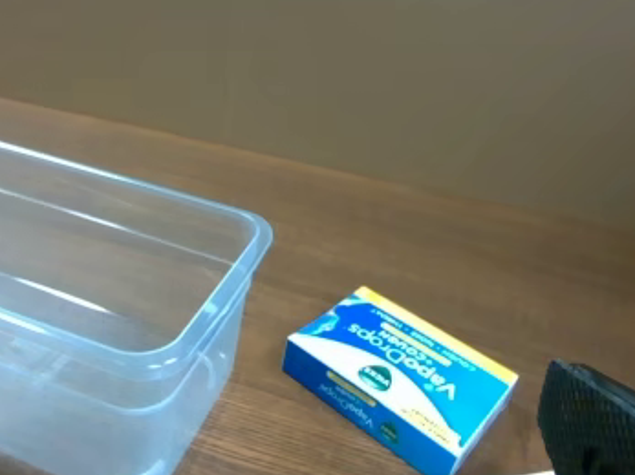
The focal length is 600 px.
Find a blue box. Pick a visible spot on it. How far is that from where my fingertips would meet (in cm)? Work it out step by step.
Where the fingertips would meet: pixel (271, 389), depth: about 9.5 cm
Blue box: pixel (401, 377), depth: about 33.1 cm
Ahead = object depth - fingertip depth = 33.1 - 9.5 = 23.6 cm
Right of the fingertips: about 7.2 cm
Down from the fingertips: about 8.0 cm
Total distance = sqrt(ahead^2 + right^2 + down^2) = sqrt(23.6^2 + 7.2^2 + 8.0^2) = 25.9 cm
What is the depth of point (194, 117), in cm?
66.0
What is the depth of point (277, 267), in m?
0.461
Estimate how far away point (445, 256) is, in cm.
50.5
